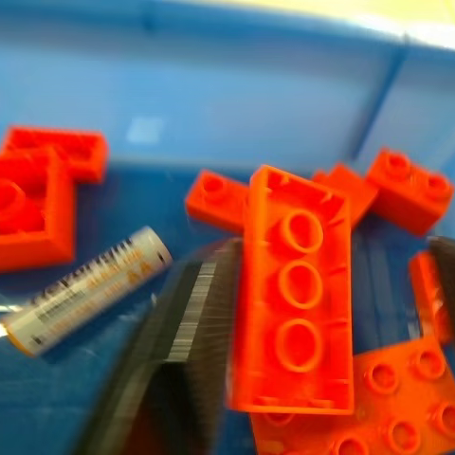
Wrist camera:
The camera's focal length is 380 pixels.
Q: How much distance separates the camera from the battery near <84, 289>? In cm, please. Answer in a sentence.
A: The depth is 11.5cm.
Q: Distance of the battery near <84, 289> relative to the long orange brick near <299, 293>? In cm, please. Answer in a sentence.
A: My estimate is 6.7cm.
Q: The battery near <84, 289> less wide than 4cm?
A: yep
